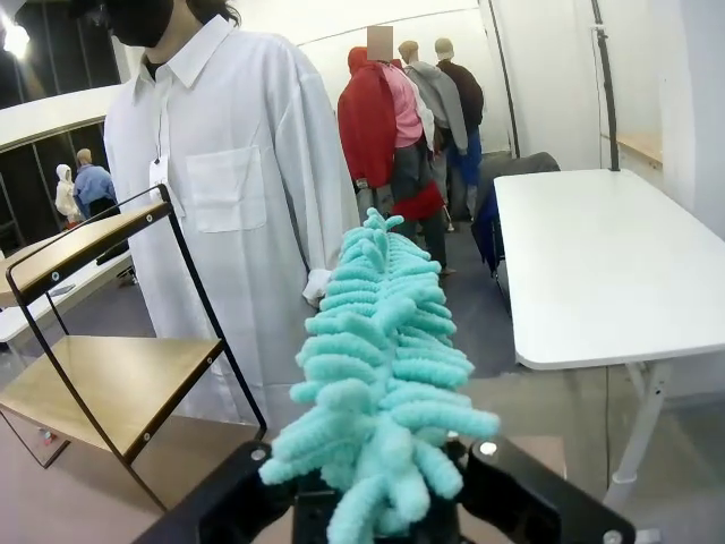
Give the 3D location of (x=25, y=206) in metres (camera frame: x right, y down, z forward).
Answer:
(-5.096, -1.135, 4.590)

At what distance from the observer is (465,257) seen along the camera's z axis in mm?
2753

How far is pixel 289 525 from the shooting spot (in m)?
0.398

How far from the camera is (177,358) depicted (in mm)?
461

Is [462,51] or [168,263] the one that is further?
[462,51]

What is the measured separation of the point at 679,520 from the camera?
2.626 feet

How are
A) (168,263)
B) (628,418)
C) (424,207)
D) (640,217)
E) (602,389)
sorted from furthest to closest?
(424,207) → (602,389) → (628,418) → (640,217) → (168,263)

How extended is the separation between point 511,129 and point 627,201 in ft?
8.259

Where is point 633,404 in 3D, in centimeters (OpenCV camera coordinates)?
(104.3, 47.0, 128.5)

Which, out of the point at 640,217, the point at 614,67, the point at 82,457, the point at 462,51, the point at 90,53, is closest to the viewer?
the point at 82,457

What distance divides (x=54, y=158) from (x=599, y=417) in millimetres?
7325

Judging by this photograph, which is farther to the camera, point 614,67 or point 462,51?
point 462,51

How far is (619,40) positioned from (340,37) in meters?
3.381

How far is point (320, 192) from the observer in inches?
25.54

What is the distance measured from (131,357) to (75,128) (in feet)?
23.085

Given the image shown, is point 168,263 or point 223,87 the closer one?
point 223,87

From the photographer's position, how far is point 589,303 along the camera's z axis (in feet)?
2.129

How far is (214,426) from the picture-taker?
0.578 meters

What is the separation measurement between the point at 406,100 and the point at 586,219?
1.463 metres

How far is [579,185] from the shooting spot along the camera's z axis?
124.2 centimetres

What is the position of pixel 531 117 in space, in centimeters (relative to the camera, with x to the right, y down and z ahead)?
(144.6, -141.0, 310.2)

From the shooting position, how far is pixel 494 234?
2222mm

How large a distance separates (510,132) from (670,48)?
7.898 feet
